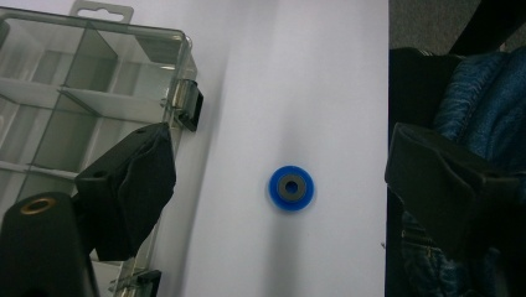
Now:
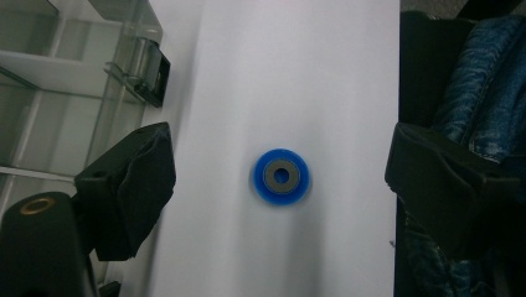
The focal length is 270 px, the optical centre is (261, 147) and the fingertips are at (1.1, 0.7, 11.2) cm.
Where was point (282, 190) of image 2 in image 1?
[292, 199]
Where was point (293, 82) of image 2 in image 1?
[302, 111]
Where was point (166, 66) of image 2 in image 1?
[201, 99]
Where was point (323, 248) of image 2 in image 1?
[325, 247]
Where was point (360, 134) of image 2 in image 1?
[356, 154]
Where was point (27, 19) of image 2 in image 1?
[93, 62]
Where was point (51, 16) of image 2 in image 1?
[112, 60]
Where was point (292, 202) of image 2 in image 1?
[300, 209]
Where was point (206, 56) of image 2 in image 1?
[231, 91]
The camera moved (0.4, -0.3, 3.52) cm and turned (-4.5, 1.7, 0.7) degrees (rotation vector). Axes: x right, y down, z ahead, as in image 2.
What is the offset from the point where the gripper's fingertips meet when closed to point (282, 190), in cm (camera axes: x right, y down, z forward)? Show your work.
In image 1: (292, 199)
Lens distortion: small
Corrected for the turn = (292, 199) rotated by (4.5, -1.7, -0.7) degrees = (284, 177)
Shift in y = 177 - 190 = -13 px
Pixels from centre = 177 - 147 = 30 px
Depth = (focal length * move down - pixels from centre * move ahead) / shift = (270 * (-0.3) - 30 * 3.52) / (-13) = (-81 - 105.6) / (-13) = -186.6 / (-13) = 14.4 cm
Right of the camera = (x - centre x) * depth / focal length = (282 - 261) * 14.4 / 270 = 1.1 cm
Down from the camera = (y - centre y) * depth / focal length = (190 - 147) * 14.4 / 270 = 2.3 cm
Offset = (right, down, depth) - fingertips = (1.1, 2.3, 14.4) - (1.1, 0.7, 11.2) = (0.0, 1.6, 3.2) cm
Between the fingers? no
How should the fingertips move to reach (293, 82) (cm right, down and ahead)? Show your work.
In image 1: (302, 111)
Lens distortion: small
Corrected for the turn = (302, 111) rotated by (4.5, -1.7, -0.7) degrees = (294, 89)
Shift in y = 89 - 82 = 7 px, too small to triangulate
Depth by eye: about 15.7 cm
Right of the camera = (x - centre x) * depth / focal length = (293 - 261) * 15.7 / 270 = 1.9 cm
Down from the camera = (y - centre y) * depth / focal length = (82 - 147) * 15.7 / 270 = -3.8 cm
Offset = (right, down, depth) - fingertips = (1.9, -3.8, 15.7) - (1.1, 0.7, 11.2) = (0.8, -4.5, 4.5) cm
Between the fingers? no
